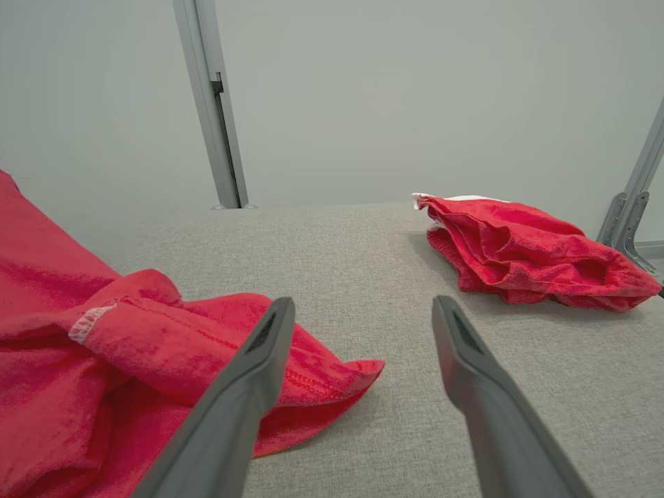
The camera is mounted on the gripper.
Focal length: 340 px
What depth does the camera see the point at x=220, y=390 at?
About 72 mm
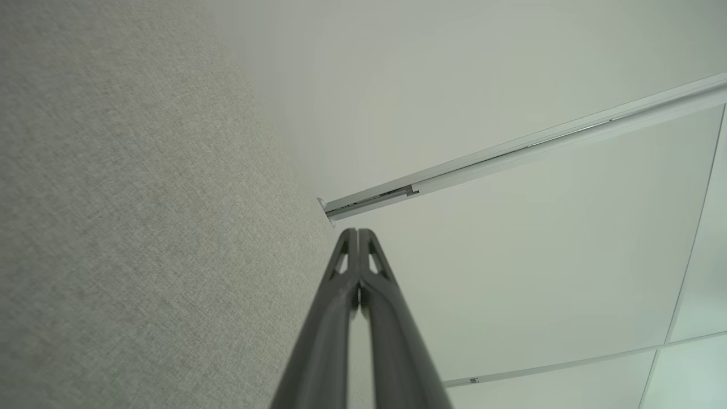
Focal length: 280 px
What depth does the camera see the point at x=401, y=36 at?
About 593 mm
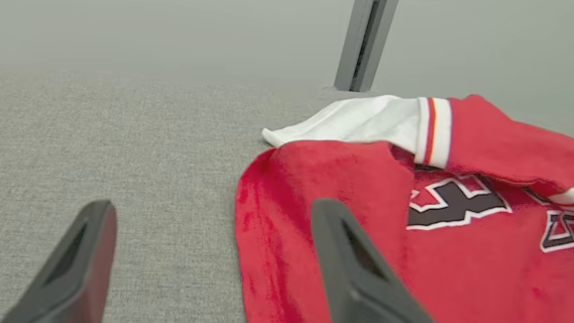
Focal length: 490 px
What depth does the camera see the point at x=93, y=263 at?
About 84 mm
